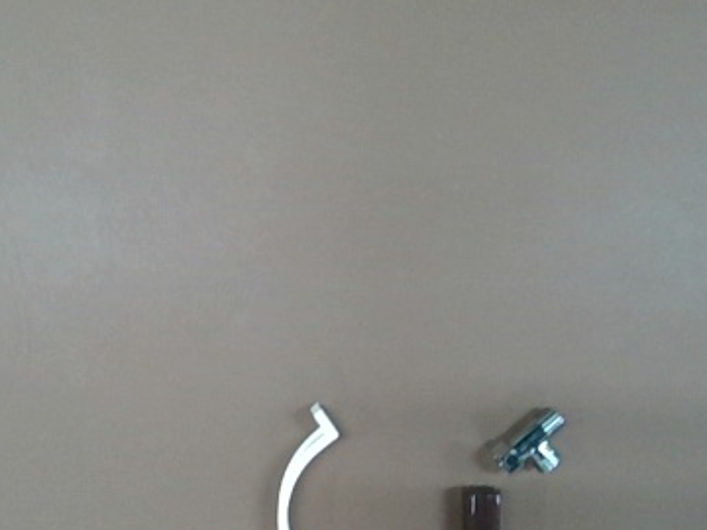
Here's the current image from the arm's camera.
[request] Give the depth of pixel (321, 63) relative to the camera. I need it in centimetres.
[reply] 61
[request] how far away is pixel (177, 279) from the camera in this shot
I need it in centimetres.
[reply] 59
[request] Please compute the straight-line distance between pixel (297, 381) and pixel (321, 63). I need it in centimetres.
[reply] 25
[request] Find the distance between pixel (230, 450) and the camera. I need it in centimetres.
[reply] 59
